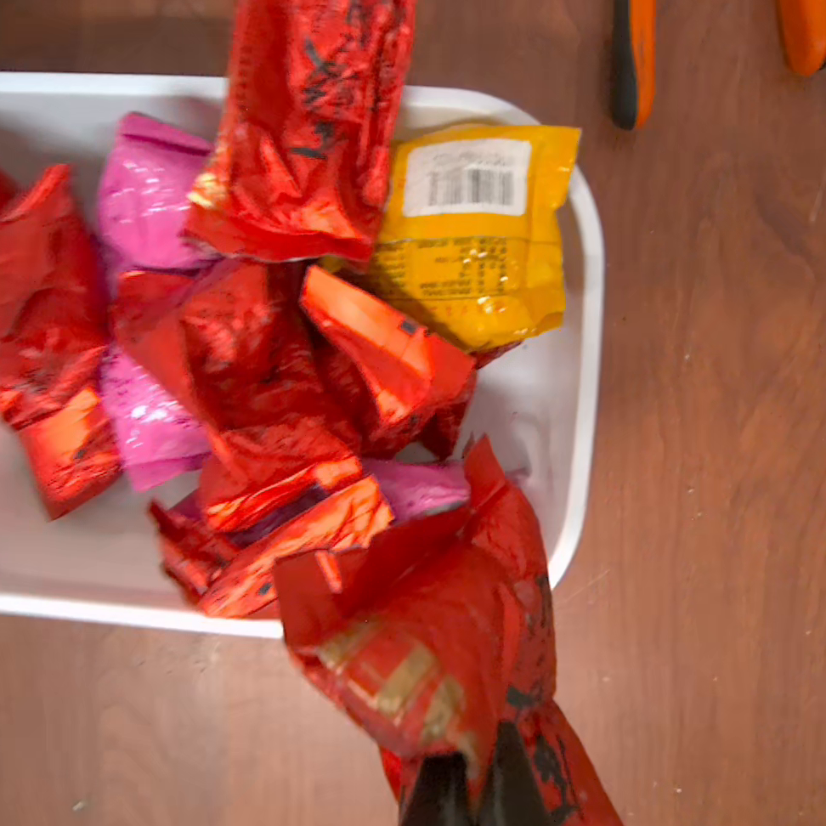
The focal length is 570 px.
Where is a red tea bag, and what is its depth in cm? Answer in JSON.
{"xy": [292, 188], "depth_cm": 16.2}
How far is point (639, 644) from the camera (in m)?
0.251
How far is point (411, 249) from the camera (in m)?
0.169
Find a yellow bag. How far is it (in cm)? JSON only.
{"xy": [467, 251], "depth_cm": 16.2}
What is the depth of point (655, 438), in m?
0.242
